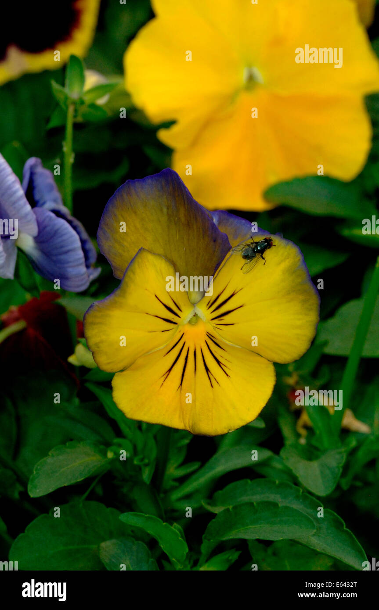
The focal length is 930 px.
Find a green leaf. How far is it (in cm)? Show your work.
Pixel: (302, 502)
Endpoints: (231, 483), (364, 553)
Apparent size = √((364 − 231)² + (553 − 483)²) = 150 px
Actual size ≈ 3.5 cm
Depth = focal length × actual size / apparent size = 930 × 3.5 / 150 = 21.7 cm
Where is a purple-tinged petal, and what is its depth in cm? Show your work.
Pixel: (160, 226)
Endpoints: (104, 210), (229, 247)
Apparent size = √((229 − 104)² + (247 − 210)²) = 130 px
Actual size ≈ 2.6 cm
Depth = focal length × actual size / apparent size = 930 × 2.6 / 130 = 18.6 cm
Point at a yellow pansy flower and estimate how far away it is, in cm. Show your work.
Pixel: (194, 320)
Endpoints: (146, 178), (238, 425)
Apparent size = √((238 − 146)² + (425 − 178)²) = 264 px
Actual size ≈ 5.4 cm
Depth = focal length × actual size / apparent size = 930 × 5.4 / 264 = 19.0 cm
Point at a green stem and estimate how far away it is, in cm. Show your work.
Pixel: (68, 156)
Endpoints: (70, 103), (70, 210)
Apparent size = 210 − 103 = 107 px
Actual size ≈ 2.7 cm
Depth = focal length × actual size / apparent size = 930 × 2.7 / 107 = 23.5 cm
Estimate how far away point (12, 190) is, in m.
0.199
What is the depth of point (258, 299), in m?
0.188
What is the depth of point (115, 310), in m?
0.181
